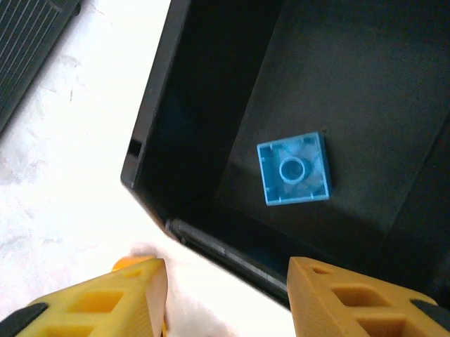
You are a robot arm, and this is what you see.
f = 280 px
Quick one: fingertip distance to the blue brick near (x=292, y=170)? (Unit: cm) 6.8 cm
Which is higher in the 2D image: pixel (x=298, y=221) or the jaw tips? pixel (x=298, y=221)
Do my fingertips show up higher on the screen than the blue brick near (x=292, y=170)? no
